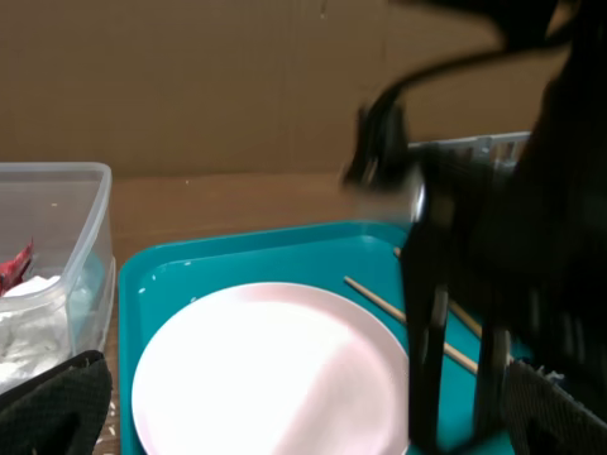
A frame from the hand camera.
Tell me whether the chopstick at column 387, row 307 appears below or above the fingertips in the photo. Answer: In the photo, the chopstick at column 387, row 307 is above the fingertips.
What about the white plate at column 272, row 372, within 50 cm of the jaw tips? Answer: Yes
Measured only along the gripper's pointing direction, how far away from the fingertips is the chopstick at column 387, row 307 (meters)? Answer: The forward distance from the fingertips along the gripper's pointing direction to the chopstick at column 387, row 307 is 0.231 m.
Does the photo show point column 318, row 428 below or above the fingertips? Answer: Point column 318, row 428 appears below the fingertips in the photo.
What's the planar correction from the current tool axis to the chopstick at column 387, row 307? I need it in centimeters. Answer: To line the gripper up with the chopstick at column 387, row 307 in its own frame, it should move 7.1 cm to the right and 15.5 cm down.
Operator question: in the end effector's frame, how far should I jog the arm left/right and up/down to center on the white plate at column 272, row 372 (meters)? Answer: The alignment correction needed for the white plate at column 272, row 372 in the gripper frame is 0.026 m to the left and 0.153 m down.
